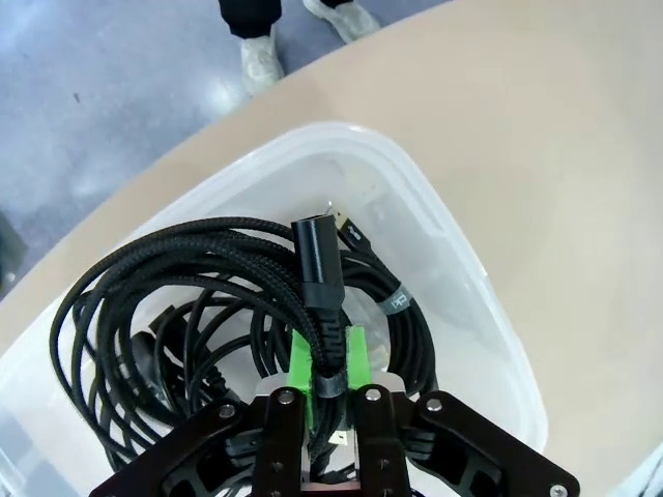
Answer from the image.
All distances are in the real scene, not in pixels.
Q: Measure how far point (206, 17) and point (31, 119) are from each other. Roughly is fine. Tell me briefly.
A: 73 centimetres or so.
Q: distance camera point (31, 119)
Roughly is fine. Tell me briefly.
A: 98 centimetres, roughly.
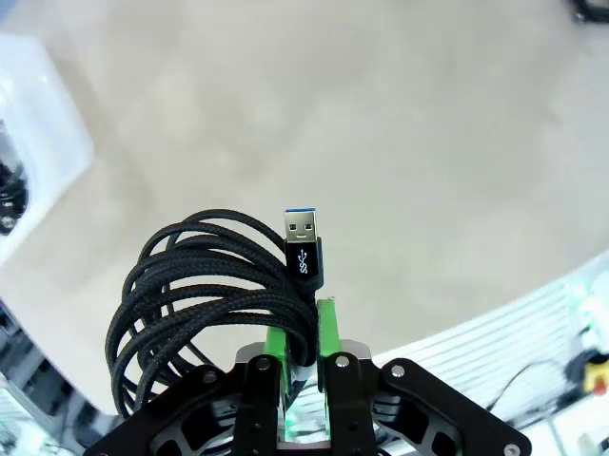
Q: Measure how far point (185, 20) and point (169, 141) are from each other. Roughly is fine. Tell me briefly.
A: 12 centimetres or so.
Q: distance camera point (562, 208)
Roughly is fine. Tell me briefly.
A: 31 centimetres, roughly.
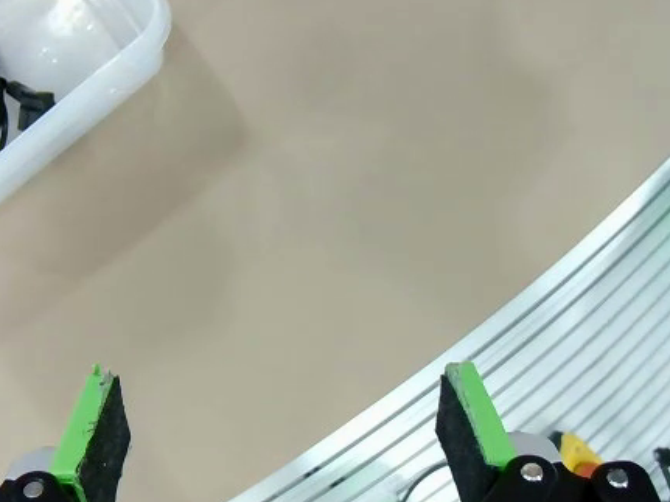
Q: Measure how far point (574, 403) and point (165, 383) are from each other. Roughly is fine. Tell me briefly.
A: 52 centimetres or so.
Q: distance camera point (165, 383)
Roughly is fine. Tell me briefly.
A: 48 centimetres, roughly.
